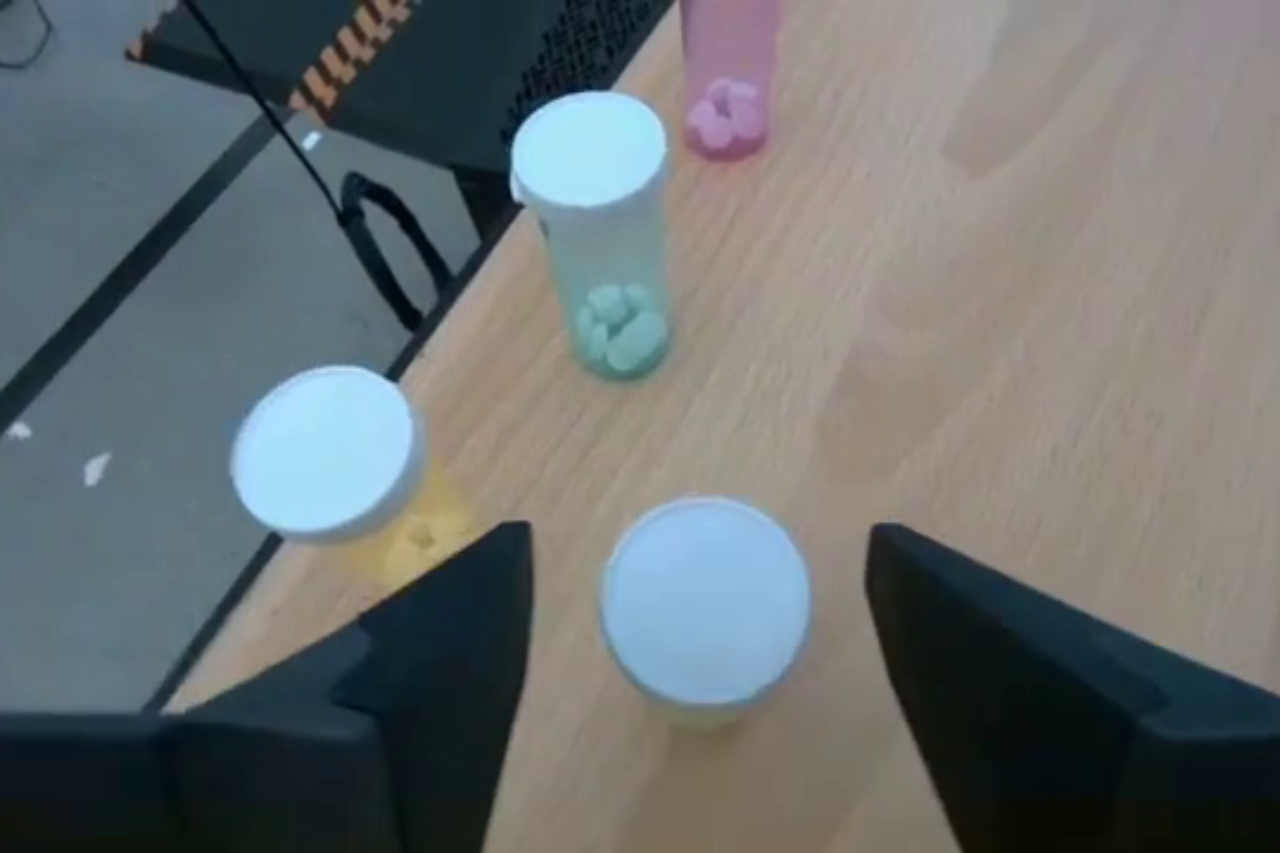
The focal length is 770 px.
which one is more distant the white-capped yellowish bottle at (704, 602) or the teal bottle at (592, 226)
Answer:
teal bottle
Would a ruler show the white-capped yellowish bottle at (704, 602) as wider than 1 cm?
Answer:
yes
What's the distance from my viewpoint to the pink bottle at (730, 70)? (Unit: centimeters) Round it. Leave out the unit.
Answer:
19
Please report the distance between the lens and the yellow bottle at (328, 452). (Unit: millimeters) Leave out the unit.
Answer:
109
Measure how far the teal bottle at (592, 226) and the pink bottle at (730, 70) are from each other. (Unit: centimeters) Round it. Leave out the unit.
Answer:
8
